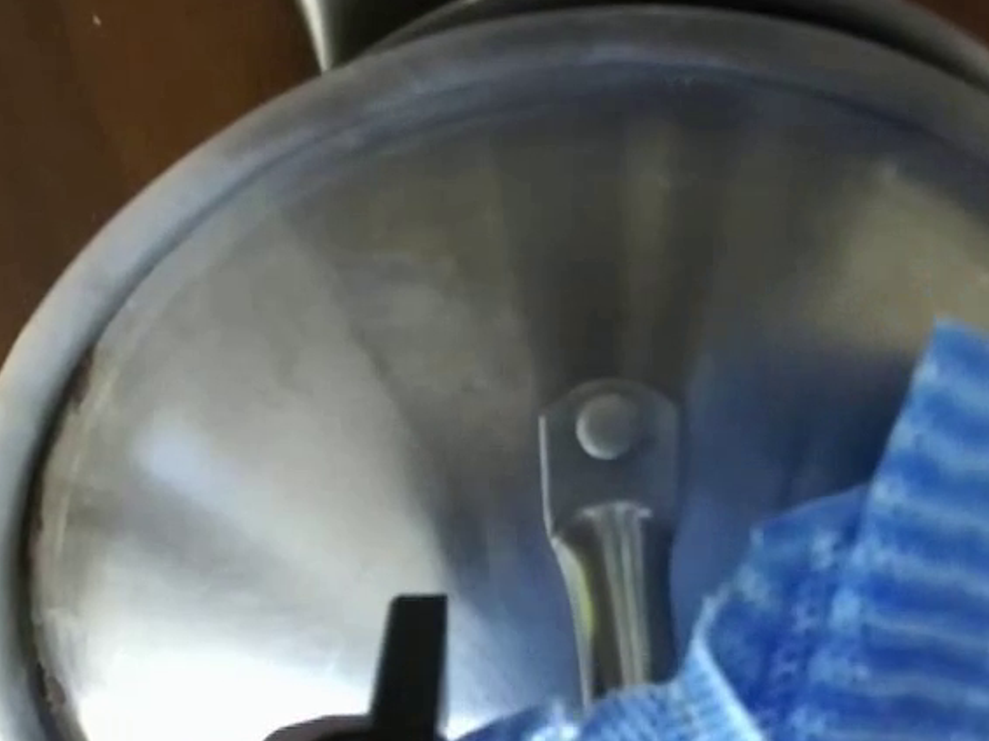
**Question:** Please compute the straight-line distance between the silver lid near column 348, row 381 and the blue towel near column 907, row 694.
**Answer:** approx 8.3 centimetres

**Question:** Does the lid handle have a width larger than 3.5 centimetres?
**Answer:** No.

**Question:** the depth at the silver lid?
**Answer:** Close to 17.3 centimetres.

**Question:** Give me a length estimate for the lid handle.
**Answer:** Approximately 4.0 centimetres.

